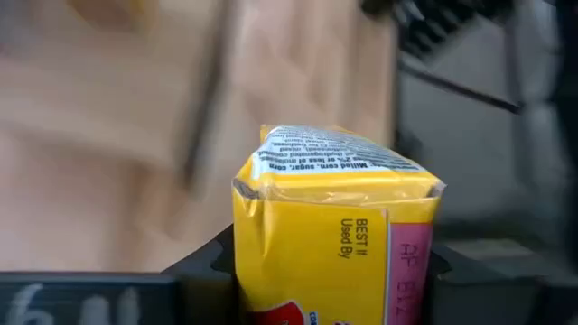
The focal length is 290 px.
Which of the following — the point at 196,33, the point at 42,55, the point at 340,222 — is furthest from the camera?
the point at 196,33

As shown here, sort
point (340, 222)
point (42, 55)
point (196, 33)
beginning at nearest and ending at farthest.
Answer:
point (340, 222) < point (42, 55) < point (196, 33)

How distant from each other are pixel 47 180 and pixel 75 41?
13.2cm

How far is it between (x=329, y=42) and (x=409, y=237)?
558mm

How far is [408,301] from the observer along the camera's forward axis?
6.1 cm

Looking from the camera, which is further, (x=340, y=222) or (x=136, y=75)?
(x=136, y=75)

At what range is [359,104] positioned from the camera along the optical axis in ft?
1.79

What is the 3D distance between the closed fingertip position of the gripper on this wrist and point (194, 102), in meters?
0.24

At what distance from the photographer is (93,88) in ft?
0.87

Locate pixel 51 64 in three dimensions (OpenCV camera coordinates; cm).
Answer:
(-21.5, -9.0, 26.0)

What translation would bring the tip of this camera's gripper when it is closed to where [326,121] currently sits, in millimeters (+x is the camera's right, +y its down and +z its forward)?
(52, -95, 403)

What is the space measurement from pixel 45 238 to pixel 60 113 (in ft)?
0.39

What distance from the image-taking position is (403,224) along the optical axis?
0.197 feet

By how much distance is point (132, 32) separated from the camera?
29.1cm

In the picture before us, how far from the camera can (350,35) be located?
1.899 ft

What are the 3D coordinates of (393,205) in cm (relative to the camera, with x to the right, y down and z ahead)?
(2.1, 0.8, 6.1)

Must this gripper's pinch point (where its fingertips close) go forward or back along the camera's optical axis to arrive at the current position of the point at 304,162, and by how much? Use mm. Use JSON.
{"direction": "back", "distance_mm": 40}

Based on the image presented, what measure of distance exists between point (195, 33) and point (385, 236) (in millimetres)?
320

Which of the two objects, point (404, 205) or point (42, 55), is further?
point (42, 55)

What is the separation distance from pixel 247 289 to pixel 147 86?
0.28 m

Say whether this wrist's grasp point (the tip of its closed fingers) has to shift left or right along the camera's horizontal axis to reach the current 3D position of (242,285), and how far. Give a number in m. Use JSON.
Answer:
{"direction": "left", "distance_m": 0.020}

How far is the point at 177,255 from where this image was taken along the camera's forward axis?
0.31 meters

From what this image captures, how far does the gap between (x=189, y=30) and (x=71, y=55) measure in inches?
4.41

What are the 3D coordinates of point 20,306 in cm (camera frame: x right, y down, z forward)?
(-3.3, 1.7, 3.5)

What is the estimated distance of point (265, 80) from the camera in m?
0.49

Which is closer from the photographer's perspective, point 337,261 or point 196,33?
point 337,261

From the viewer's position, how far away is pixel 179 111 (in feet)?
0.94
